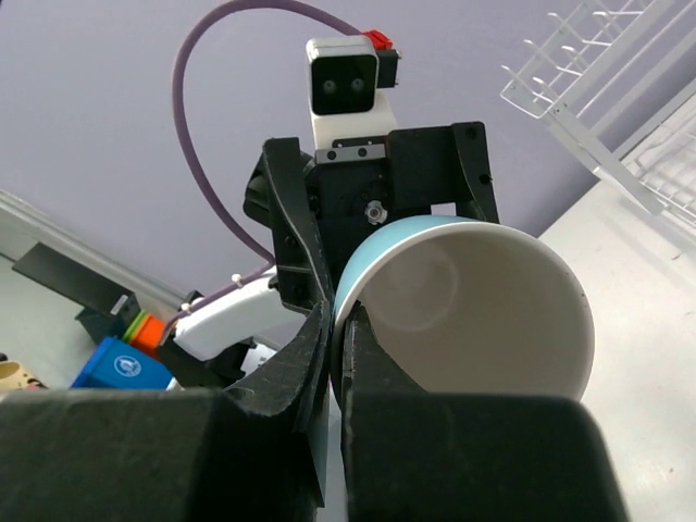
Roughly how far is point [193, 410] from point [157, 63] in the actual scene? approximately 69.8cm
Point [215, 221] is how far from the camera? approximately 72.6cm
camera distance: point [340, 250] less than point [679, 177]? yes
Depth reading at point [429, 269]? approximately 19.6cm
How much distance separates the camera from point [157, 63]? approximately 60.5cm
